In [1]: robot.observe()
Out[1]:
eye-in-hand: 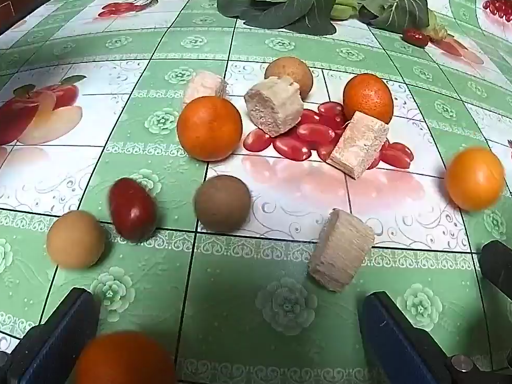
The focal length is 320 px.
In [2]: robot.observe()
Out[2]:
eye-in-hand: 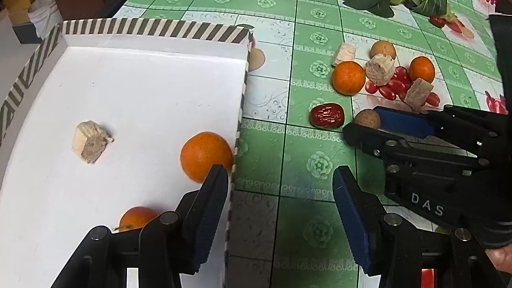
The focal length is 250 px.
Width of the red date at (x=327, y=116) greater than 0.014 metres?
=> yes
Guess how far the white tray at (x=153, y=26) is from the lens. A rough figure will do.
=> about 0.20 metres
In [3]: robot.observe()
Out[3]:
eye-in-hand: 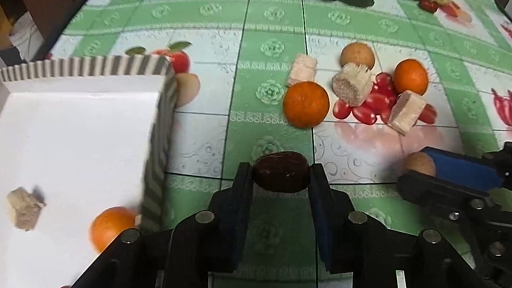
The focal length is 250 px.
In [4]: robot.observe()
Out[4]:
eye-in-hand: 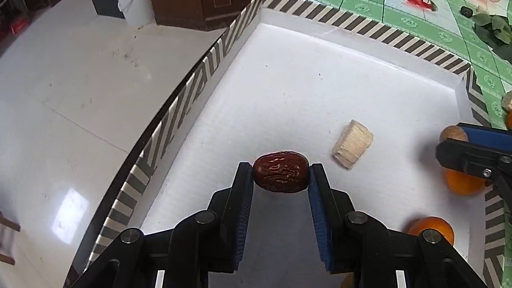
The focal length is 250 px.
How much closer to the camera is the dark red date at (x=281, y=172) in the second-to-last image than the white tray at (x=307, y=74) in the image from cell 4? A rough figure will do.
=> 0.09 metres
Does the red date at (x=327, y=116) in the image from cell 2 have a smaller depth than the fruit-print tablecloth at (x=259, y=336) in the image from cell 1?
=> no
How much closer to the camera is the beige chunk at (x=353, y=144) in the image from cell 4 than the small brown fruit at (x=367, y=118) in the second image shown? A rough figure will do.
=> 0.05 metres
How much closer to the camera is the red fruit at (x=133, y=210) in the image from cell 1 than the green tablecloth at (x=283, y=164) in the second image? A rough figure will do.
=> 0.06 metres
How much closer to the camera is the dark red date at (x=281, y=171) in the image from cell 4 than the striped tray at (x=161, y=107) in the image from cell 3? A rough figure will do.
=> 0.02 metres
